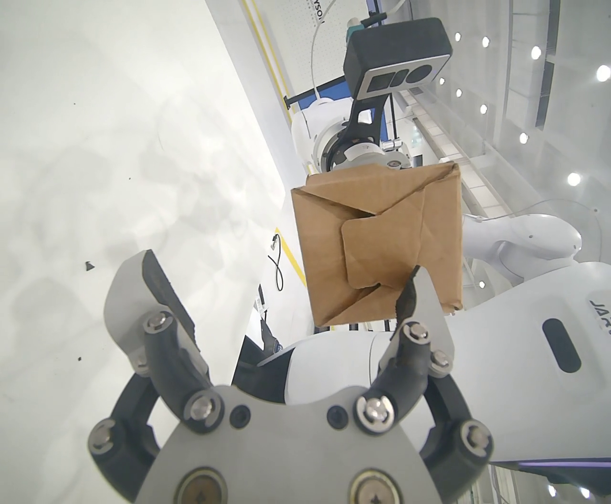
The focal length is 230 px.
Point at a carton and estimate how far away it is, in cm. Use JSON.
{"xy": [382, 215], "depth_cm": 11.8}
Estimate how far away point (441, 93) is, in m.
5.679
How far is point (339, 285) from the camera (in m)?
0.131
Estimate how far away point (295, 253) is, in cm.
229.2
